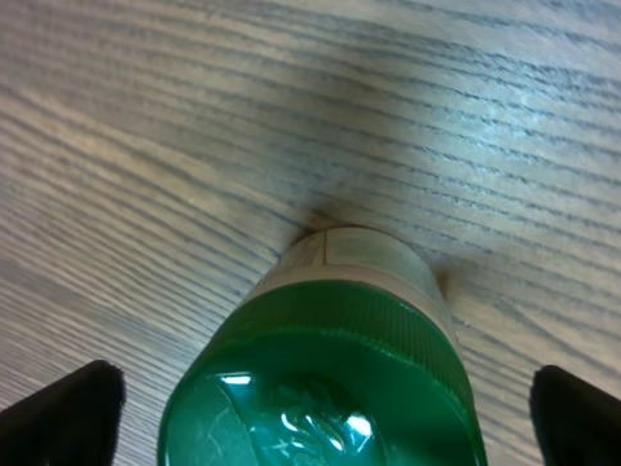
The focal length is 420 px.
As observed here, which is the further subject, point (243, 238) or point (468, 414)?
point (243, 238)

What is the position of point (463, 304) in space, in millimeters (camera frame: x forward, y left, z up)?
(153, -57, -27)

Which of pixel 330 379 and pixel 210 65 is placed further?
pixel 210 65

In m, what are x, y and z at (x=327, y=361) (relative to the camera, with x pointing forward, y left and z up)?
(0.075, -0.003, -0.023)

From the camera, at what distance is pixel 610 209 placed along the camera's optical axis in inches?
5.38

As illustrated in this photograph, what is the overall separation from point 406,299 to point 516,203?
0.237ft

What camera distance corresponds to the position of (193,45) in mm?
151

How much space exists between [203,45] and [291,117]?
4.0 cm

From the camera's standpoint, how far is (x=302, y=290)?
3.53 inches

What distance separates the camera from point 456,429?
0.244 ft

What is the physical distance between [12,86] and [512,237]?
197mm

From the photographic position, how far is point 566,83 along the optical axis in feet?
0.431

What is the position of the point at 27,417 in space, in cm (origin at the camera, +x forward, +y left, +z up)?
(7.0, 4.6, -3.0)

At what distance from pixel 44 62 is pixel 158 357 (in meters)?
0.124

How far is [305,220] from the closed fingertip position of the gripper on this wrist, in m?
0.074

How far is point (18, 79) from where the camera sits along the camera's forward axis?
0.546ft

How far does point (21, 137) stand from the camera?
0.172 metres

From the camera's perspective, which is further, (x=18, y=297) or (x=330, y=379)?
(x=18, y=297)

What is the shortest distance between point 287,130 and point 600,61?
10.6 cm

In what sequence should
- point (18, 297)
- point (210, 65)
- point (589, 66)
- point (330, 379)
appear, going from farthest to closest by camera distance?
point (18, 297) → point (210, 65) → point (589, 66) → point (330, 379)

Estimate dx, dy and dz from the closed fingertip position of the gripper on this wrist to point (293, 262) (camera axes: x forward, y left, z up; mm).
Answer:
(29, 10, 26)

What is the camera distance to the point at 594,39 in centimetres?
12.7

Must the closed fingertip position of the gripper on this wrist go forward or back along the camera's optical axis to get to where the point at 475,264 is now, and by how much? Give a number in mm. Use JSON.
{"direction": "forward", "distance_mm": 54}

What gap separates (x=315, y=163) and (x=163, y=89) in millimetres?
62

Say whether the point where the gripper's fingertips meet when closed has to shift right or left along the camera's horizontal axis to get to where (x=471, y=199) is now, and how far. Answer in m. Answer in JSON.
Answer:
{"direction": "right", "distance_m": 0.051}

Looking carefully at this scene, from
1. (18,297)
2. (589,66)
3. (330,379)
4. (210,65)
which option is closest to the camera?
(330,379)

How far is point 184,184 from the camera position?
0.163 metres
